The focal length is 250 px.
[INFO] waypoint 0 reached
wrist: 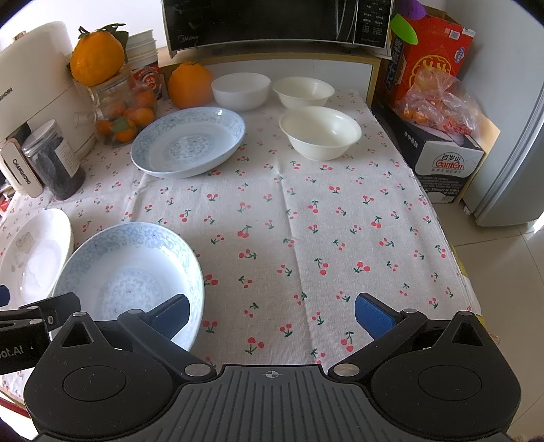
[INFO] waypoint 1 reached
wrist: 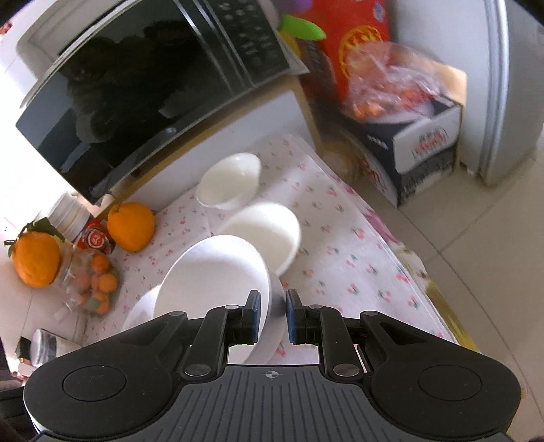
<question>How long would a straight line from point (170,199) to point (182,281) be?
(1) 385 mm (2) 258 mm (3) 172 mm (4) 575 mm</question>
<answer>(1)</answer>
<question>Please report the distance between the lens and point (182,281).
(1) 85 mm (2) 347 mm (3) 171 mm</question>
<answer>(3)</answer>
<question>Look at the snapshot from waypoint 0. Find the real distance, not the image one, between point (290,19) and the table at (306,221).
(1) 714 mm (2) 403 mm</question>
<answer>(2)</answer>
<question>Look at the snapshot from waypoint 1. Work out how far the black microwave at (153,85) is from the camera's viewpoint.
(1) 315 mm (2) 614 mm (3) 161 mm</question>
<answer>(1)</answer>
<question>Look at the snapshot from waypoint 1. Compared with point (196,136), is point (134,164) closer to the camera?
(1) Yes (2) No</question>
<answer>(1)</answer>
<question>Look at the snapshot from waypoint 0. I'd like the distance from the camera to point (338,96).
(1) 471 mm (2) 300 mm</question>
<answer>(1)</answer>
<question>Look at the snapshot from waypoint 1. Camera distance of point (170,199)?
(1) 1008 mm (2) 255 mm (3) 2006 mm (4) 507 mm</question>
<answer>(4)</answer>
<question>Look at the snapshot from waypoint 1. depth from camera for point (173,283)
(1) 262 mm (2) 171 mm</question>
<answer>(2)</answer>
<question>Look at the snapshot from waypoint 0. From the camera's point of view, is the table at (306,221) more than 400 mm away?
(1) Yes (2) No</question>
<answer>(2)</answer>
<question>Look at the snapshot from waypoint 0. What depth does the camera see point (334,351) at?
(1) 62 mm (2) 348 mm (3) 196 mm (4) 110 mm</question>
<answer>(3)</answer>
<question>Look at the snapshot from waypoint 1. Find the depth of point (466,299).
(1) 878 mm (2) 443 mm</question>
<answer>(2)</answer>
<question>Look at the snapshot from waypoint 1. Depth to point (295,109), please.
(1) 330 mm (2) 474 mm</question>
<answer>(2)</answer>
